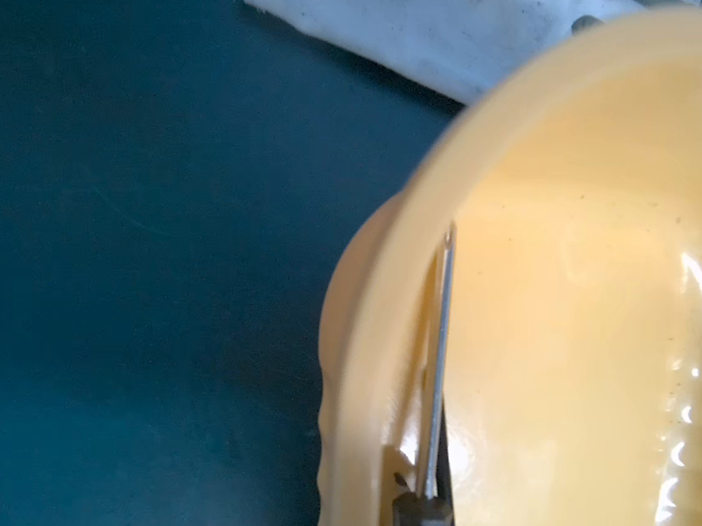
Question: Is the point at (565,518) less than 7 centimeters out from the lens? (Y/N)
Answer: N

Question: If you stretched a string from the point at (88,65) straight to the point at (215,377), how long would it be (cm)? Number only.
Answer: 12.1

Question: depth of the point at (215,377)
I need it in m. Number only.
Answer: 0.160

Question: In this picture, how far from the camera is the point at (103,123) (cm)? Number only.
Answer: 16.2

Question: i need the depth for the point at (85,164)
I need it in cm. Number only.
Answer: 15.7

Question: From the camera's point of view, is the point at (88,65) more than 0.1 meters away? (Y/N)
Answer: Y

